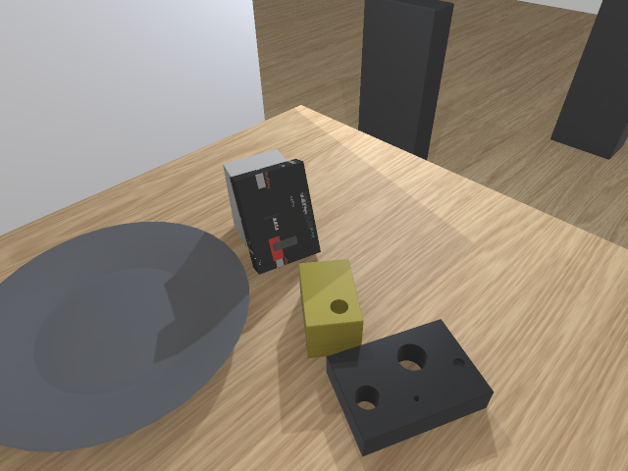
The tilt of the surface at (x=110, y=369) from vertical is 90°.
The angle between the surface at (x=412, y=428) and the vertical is 1°.
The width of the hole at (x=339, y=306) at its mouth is 1.6 cm.
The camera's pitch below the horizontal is 41°.
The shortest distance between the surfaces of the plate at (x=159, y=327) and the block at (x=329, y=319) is 5.0 cm.
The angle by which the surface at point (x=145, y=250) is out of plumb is 68°.
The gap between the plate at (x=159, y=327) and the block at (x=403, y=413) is 7.9 cm.
